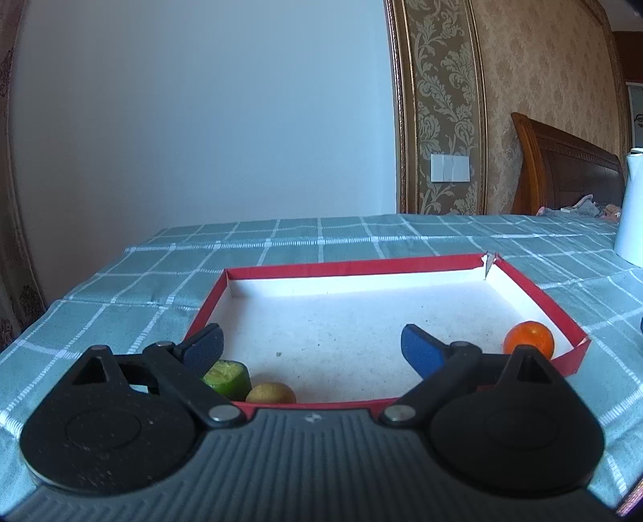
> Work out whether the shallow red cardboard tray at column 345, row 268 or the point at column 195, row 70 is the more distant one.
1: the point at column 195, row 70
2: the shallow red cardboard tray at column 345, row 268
1
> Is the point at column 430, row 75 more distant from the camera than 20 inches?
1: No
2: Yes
2
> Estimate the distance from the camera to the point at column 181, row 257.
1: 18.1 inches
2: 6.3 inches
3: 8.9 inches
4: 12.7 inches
1
